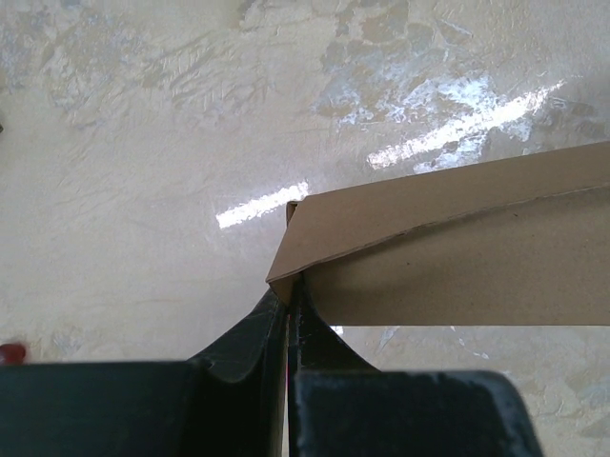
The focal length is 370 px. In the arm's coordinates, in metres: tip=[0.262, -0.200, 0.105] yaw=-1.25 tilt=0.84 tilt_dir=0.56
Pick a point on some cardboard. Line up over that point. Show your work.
Cardboard: pixel (500, 242)
Where the gripper would land: (332, 265)
Gap right in the image ≈ 0.076 m
Gap up in the image ≈ 0.022 m
Image right, in the arm's axes = (cos(yaw), sin(yaw)) = (cos(-1.25), sin(-1.25)) = (0.315, -0.949)
Image up, in the arm's axes = (-sin(yaw), cos(yaw)) = (0.949, 0.315)
Move = gap right · image right + gap up · image up = 0.076 · (0.315, -0.949) + 0.022 · (0.949, 0.315) = (0.045, -0.065) m
New position = tip + move = (0.262, -0.200) + (0.045, -0.065) = (0.307, -0.265) m
Length of the move = √(0.045² + (-0.065)²) = 0.079 m
Lined up to begin with (within 0.02 m)? 0.079 ≥ 0.02, so no
